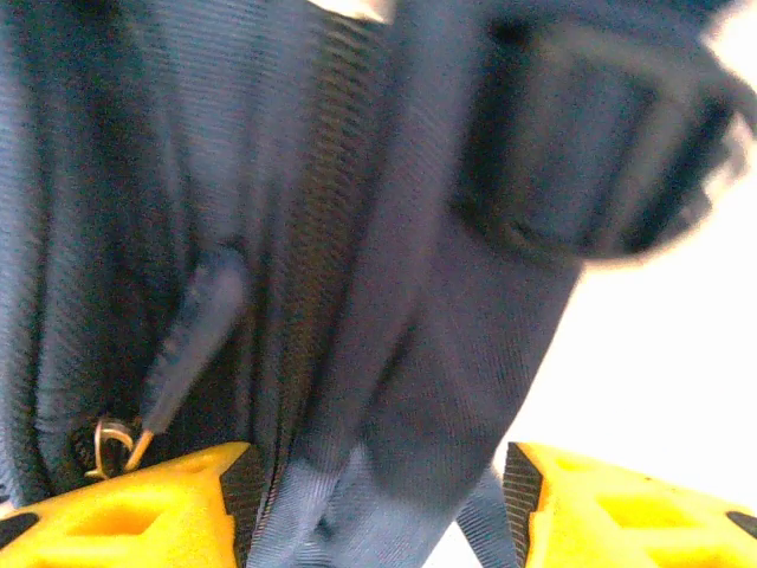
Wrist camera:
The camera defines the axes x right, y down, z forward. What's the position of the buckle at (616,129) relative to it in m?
(0.045, -0.030, 0.087)
